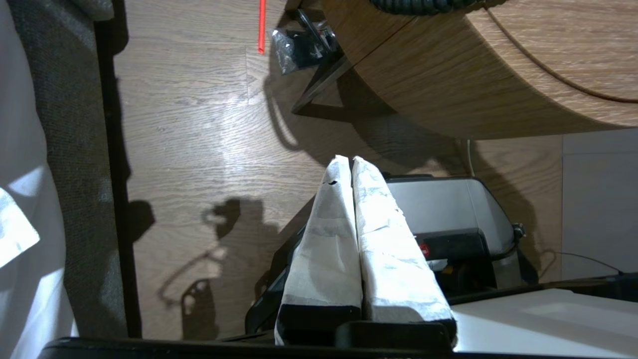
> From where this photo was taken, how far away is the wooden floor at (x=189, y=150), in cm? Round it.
70
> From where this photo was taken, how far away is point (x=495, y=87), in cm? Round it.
22
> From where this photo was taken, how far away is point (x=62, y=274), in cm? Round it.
36
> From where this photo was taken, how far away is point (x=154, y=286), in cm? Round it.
69
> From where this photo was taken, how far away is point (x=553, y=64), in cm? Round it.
20
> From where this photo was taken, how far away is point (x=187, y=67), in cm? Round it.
69
